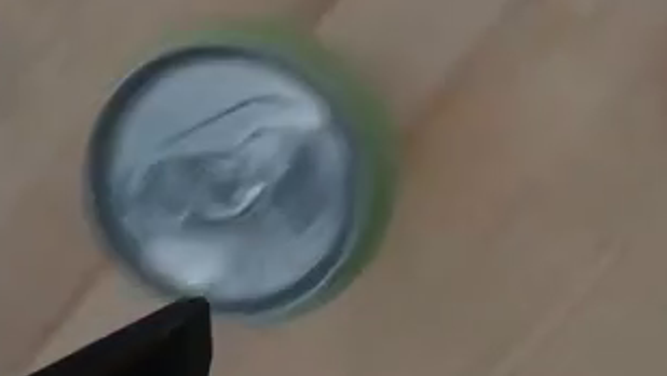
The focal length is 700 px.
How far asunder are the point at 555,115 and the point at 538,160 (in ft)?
0.058

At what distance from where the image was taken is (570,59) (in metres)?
0.249

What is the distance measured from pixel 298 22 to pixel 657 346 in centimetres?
18.2

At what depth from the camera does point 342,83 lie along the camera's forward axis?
0.833ft

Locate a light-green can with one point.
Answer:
(232, 173)

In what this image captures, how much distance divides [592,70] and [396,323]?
118mm

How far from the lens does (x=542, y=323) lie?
260 mm

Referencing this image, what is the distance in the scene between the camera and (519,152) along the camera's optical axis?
253 millimetres

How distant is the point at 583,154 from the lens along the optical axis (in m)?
0.252

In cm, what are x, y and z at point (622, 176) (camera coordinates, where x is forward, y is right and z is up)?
(25.2, 10.8, 0.4)

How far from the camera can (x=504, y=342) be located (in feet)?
0.858

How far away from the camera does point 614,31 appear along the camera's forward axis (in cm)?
24.7

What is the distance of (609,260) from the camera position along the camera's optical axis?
25.6 cm

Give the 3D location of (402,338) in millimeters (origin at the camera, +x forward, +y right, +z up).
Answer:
(263, 27, -57)

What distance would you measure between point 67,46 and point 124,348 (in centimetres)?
19.7

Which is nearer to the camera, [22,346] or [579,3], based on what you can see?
[579,3]
